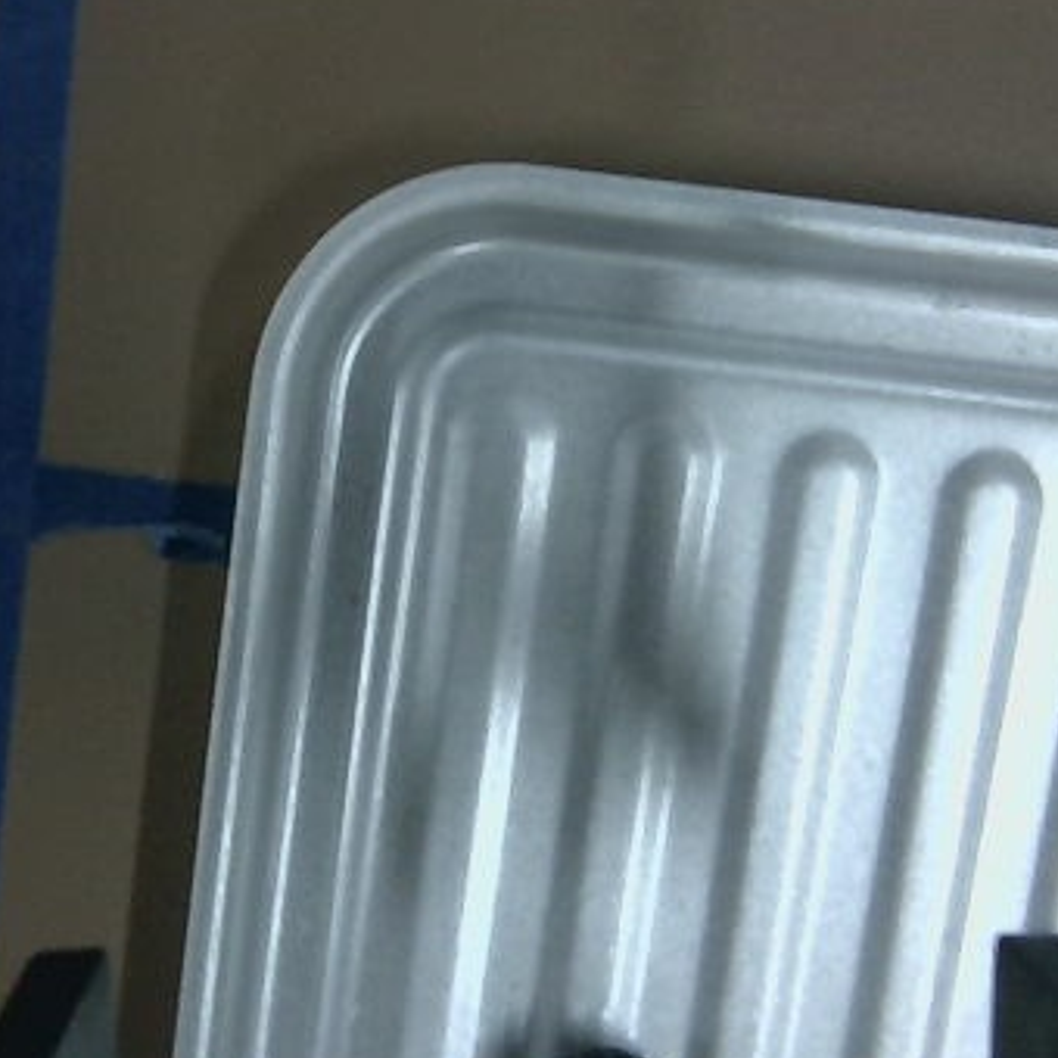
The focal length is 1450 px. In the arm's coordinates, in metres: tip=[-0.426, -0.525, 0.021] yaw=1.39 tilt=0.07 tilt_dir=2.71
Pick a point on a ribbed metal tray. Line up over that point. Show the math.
Ribbed metal tray: at (773, 602)
Going straight down, the gripper lands at: (527, 904)
Gap right in the picture ≈ 0.032 m
Gap up in the picture ≈ 0.038 m
Picture right, in the arm's axes = (cos(yaw), sin(yaw)) = (cos(1.39), sin(1.39)) = (0.180, 0.984)
Picture up, in the arm's axes = (-sin(yaw), cos(yaw)) = (-0.984, 0.180)
Move = gap right * picture right + gap up * picture up = 0.032 * (0.180, 0.984) + 0.038 * (-0.984, 0.180) = (-0.032, 0.038) m
Target = tip + move = (-0.426, -0.525) + (-0.032, 0.038) = (-0.458, -0.487) m
Length of the move = sqrt((-0.032)^2 + 0.038^2) = 0.050 m
Lined up before the move (within 0.02 m)? 0.050 >= 0.02, so no
